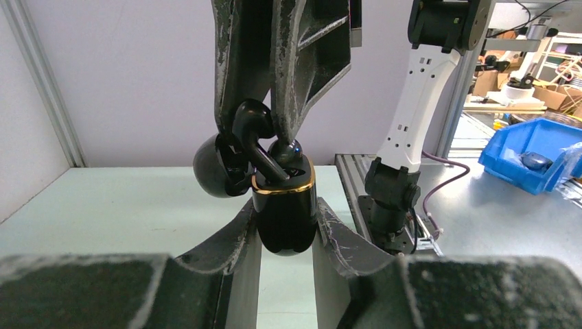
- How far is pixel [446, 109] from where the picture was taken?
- Estimated at 0.789 metres.
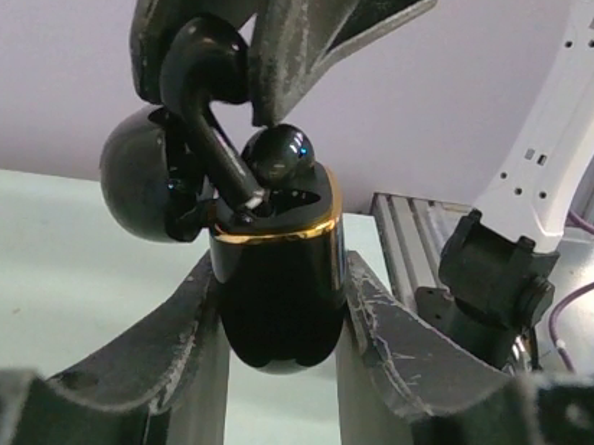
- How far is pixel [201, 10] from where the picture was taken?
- Estimated at 0.105 metres.
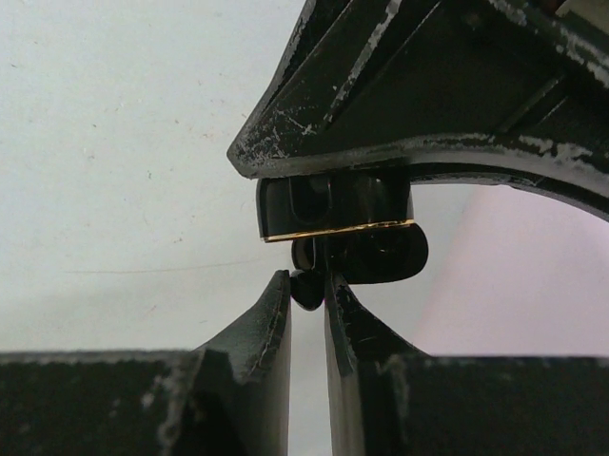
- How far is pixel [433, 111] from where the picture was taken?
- Estimated at 0.096 metres.
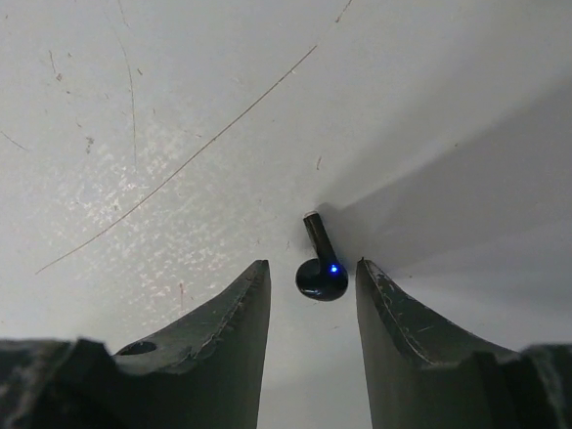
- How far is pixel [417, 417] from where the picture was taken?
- Estimated at 0.062 metres.
